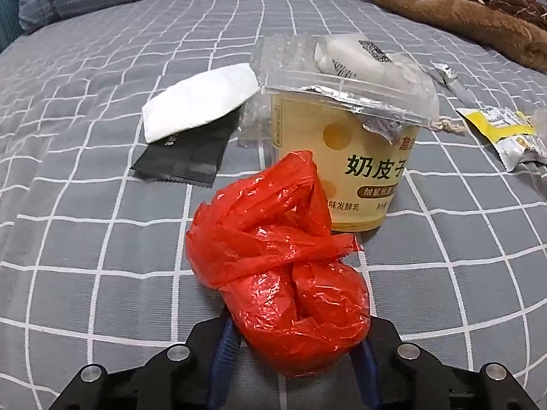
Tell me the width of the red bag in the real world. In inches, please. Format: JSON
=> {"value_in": 1.8}
